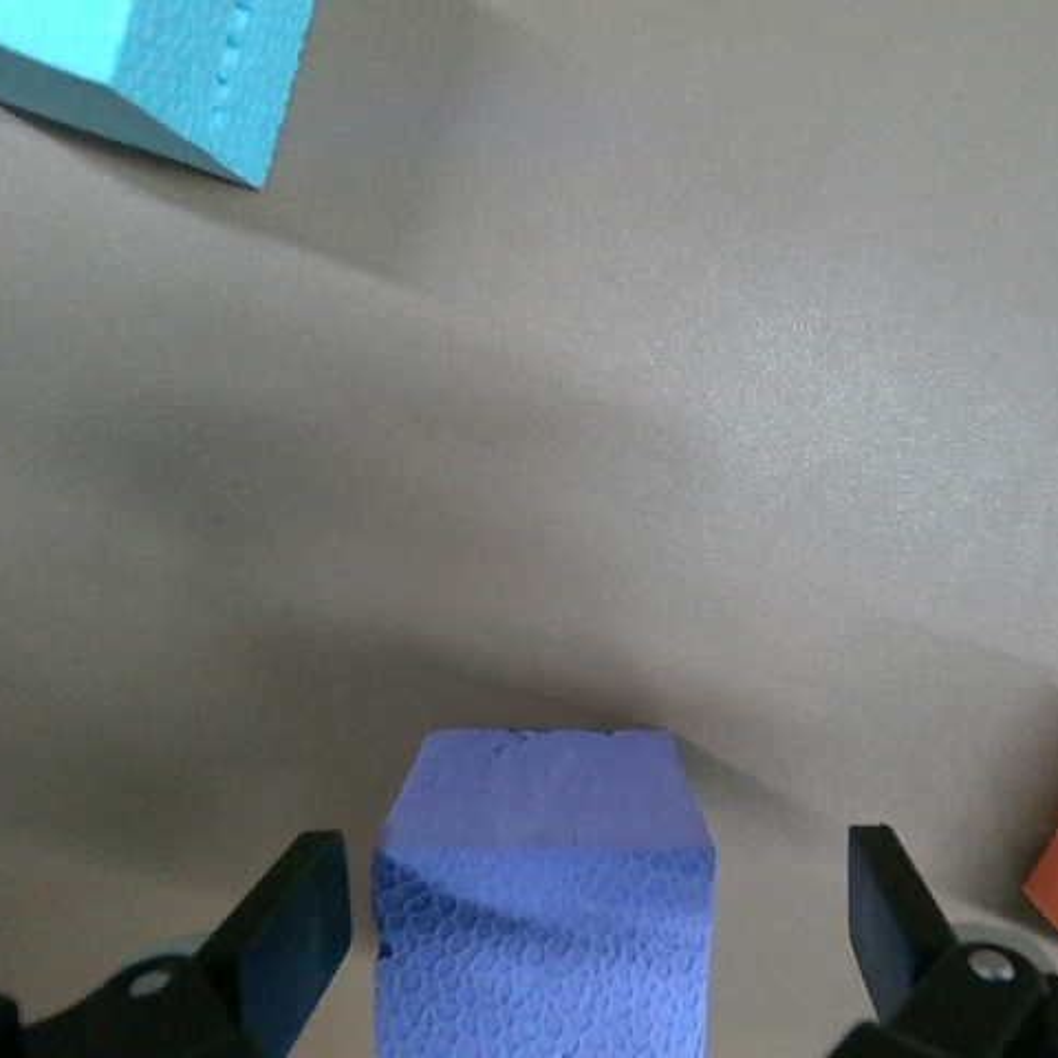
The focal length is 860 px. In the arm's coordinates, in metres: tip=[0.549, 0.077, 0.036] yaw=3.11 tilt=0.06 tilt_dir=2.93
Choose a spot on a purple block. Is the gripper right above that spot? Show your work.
Purple block: pixel (543, 893)
Going straight down, the gripper lands at: (599, 843)
Gap right in the picture ≈ -0.010 m
Gap up in the picture ≈ 0.000 m
Picture right, in the arm's axes = (cos(yaw), sin(yaw)) = (cos(3.11), sin(3.11)) = (-1.000, 0.032)
Picture up, in the arm's axes = (-sin(yaw), cos(yaw)) = (-0.032, -1.000)
Move = gap right · picture right + gap up · picture up = -0.010 · (-1.000, 0.032) + 0.000 · (-0.032, -1.000) = (0.010, 0.000) m
New position = tip + move = (0.549, 0.077) + (0.010, 0.000) = (0.559, 0.077) m
Distance to move = √(0.010² + 0.000²) = 0.010 m
Lined up (within 0.02 m)? 0.010 < 0.02, so yes
